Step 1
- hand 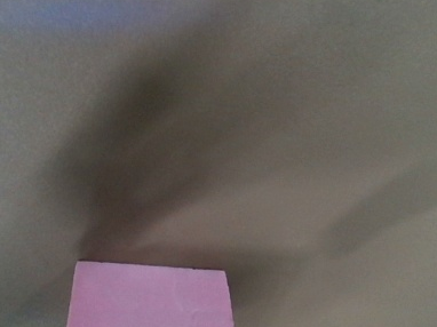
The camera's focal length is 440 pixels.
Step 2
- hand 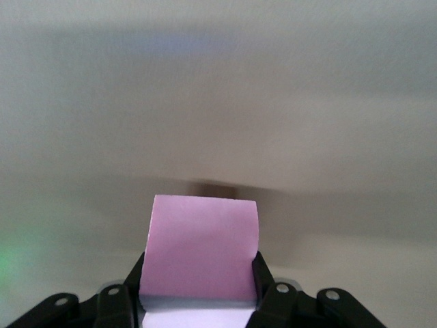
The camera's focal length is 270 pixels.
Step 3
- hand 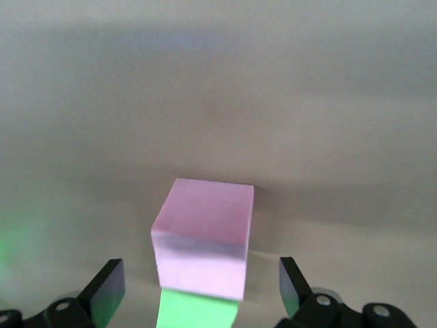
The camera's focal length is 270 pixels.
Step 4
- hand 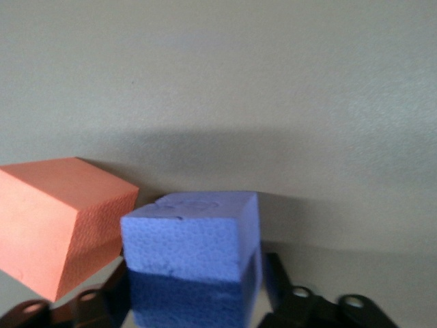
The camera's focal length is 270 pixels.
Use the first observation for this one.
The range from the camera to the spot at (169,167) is 14.7 centimeters.
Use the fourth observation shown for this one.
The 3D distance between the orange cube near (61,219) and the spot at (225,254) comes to 9.0 centimeters.
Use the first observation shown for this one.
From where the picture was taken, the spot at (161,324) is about 15.4 centimeters away.
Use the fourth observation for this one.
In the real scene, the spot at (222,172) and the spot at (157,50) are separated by 9.2 centimeters, point to point.
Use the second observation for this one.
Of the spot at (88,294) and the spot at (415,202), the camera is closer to the spot at (415,202).
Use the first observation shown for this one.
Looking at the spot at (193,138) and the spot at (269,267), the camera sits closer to the spot at (193,138).
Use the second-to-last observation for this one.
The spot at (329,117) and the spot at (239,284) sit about 12.6 centimeters from each other.
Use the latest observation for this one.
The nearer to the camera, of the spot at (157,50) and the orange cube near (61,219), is the orange cube near (61,219).
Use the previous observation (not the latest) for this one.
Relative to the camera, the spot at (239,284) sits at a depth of 17.7 centimeters.
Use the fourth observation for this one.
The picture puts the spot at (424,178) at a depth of 14.3 centimeters.
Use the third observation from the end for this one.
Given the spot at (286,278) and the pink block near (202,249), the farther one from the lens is the spot at (286,278).
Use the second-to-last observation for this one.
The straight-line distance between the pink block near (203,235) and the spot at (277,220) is 8.8 centimeters.
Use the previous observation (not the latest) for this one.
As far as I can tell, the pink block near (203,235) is 16.1 centimeters from the camera.
